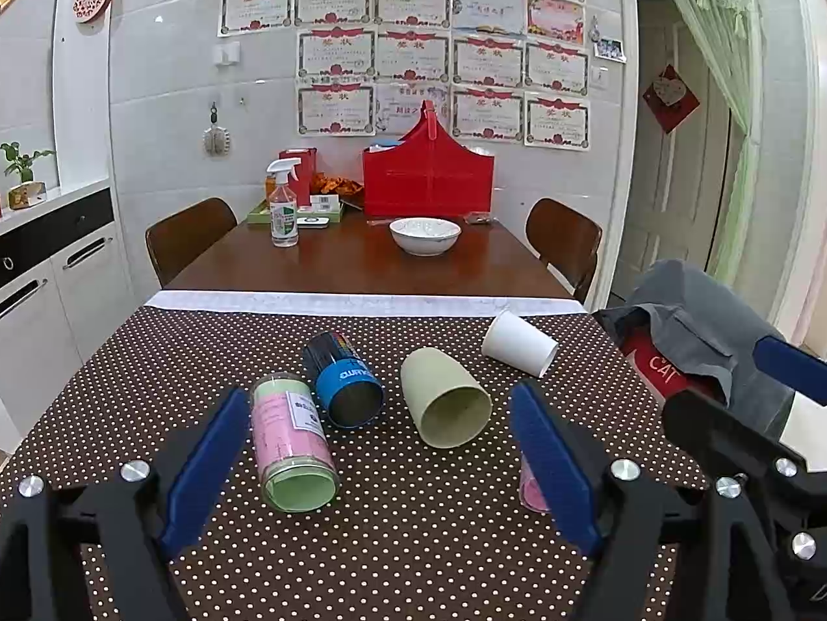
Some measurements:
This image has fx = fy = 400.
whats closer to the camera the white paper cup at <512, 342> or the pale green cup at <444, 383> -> The pale green cup.
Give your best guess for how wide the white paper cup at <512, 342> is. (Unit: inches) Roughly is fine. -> 2 in.
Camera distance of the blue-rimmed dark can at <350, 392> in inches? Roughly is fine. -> 16 in.
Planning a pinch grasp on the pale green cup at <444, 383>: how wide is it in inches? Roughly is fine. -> 3 in.
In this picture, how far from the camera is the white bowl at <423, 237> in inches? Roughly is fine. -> 34 in.
